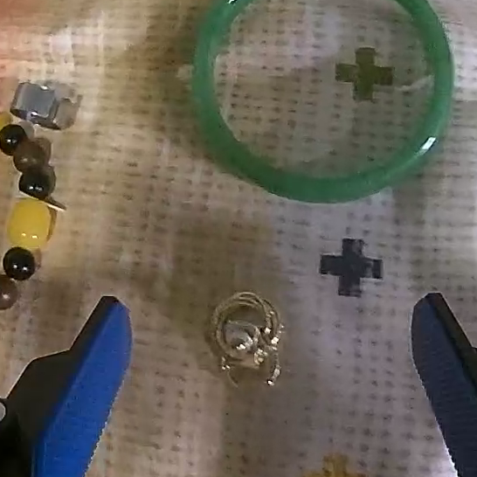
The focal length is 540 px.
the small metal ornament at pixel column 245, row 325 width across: 18 mm
